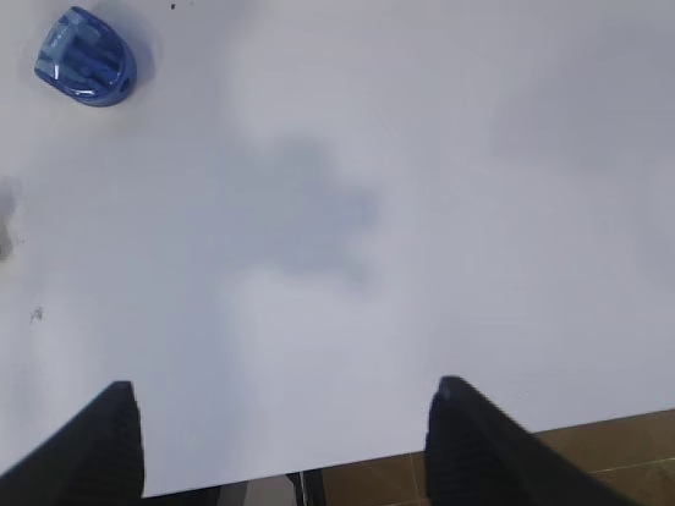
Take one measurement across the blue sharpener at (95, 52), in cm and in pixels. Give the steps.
Physical size ~ 3.5 cm
Edges: (69, 95), (111, 28)
Apparent size = sqrt((111 - 69)**2 + (95 - 28)**2) = 79 px
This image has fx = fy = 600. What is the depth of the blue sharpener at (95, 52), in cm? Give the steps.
Depth = focal length * physical size / apparent size = 600 * 3.5 / 79 = 26.6 cm
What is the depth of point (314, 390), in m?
0.287
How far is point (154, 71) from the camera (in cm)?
28.0
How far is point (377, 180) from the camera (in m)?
0.280
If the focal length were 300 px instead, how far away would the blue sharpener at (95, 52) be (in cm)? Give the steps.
Depth = focal length * physical size / apparent size = 300 * 3.5 / 79 = 13.3 cm
